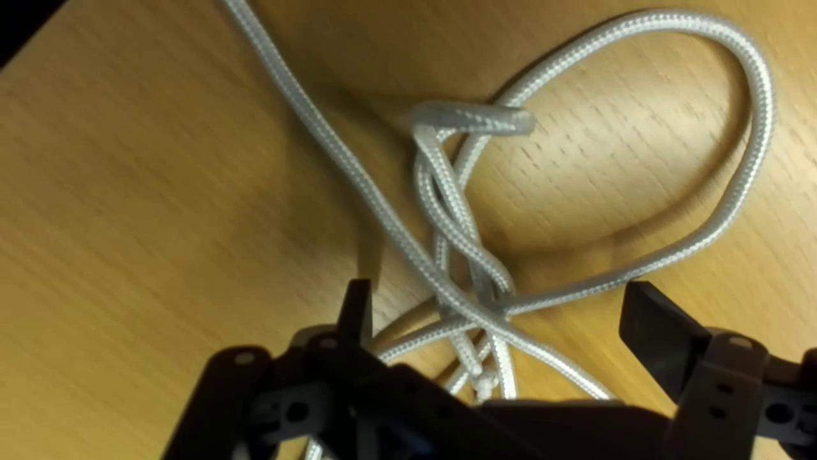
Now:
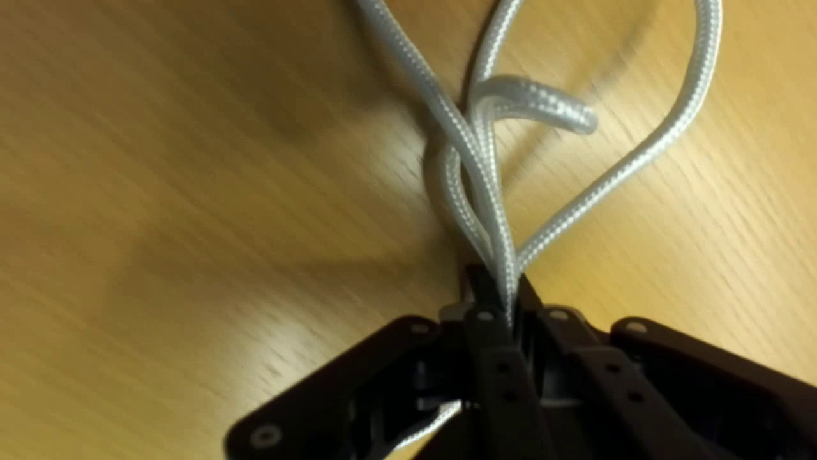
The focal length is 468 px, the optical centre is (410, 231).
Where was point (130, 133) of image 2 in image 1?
[313, 238]
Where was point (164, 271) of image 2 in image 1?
hidden
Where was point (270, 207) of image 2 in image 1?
[417, 301]
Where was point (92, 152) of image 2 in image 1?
[283, 252]
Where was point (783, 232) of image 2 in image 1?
out of view
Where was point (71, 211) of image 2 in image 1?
[263, 296]
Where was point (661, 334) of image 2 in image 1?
on the gripper
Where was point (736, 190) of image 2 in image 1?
out of view
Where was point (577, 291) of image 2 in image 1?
hidden
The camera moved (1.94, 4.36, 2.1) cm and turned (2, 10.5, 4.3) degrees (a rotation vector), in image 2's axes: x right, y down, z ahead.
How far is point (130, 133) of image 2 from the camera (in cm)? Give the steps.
Same point in image 1: (313, 238)
Lens distortion: small
With the camera's turn undone = (313, 238) rotated by (-2, -10.5, -4.3) degrees = (220, 266)
Shift in y = 266 − 133 = 133 px
Pixels from centre = 266 − 231 = 35 px
Depth = (focal length × move down − pixels from centre × move ahead) / shift = (468 × 4.36 − 35 × 2.1) / 133 = (2040.48 − 73.5) / 133 = 1966.98 / 133 = 14.8 cm
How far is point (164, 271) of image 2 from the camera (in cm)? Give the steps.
Same point in image 1: hidden, so can't triangulate
Estimated depth ≈ 16.0 cm
